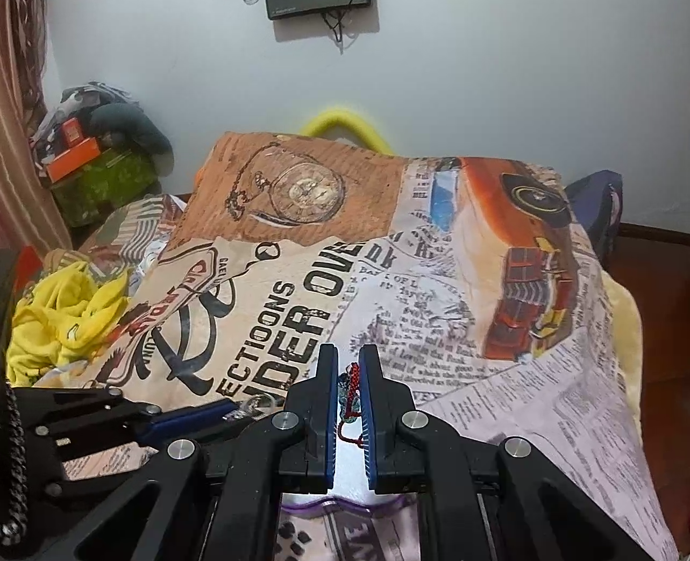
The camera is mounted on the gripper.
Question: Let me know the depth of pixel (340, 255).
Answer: 37.4 cm, roughly.

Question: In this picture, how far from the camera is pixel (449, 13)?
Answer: Looks like 87.8 cm.

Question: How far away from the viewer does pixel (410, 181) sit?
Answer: Around 66.4 cm.

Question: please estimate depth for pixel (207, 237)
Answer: Estimated at 52.7 cm.

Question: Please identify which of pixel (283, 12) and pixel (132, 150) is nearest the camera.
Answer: Pixel (283, 12), it seems.

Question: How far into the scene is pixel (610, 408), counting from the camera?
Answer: 21.5 cm or so.

